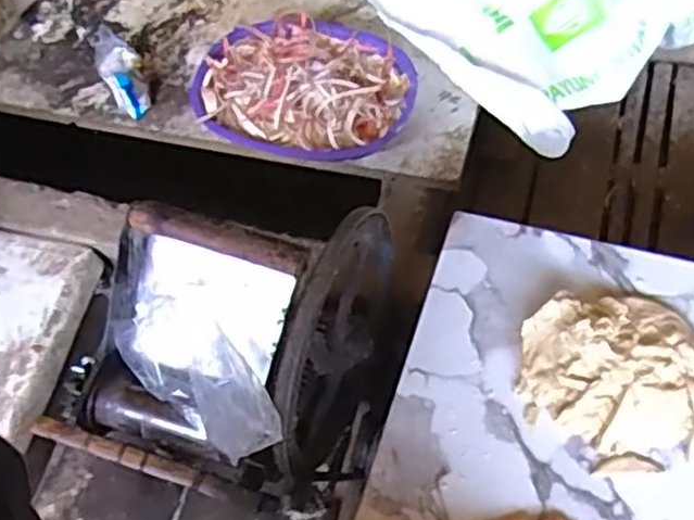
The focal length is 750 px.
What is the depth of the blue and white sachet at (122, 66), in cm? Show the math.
Opposite edges: (98, 28), (147, 112)
Real size ≈ 14.1 cm
Apparent size = sqrt((147 - 98)^2 + (112 - 28)^2) = 97 px
Distance from the camera = focal length * real size / apparent size = 750 * 14.1 / 97 = 109.0 cm
